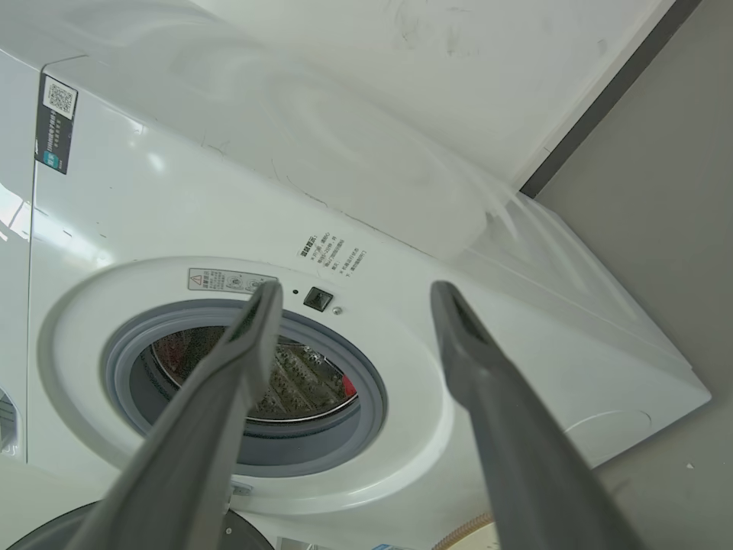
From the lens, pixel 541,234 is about 0.600 m away.
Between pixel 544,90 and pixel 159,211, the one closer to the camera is pixel 159,211.
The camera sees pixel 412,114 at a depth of 0.812 m.
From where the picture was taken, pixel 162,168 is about 0.262 m away.
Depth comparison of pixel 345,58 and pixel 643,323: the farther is pixel 345,58.
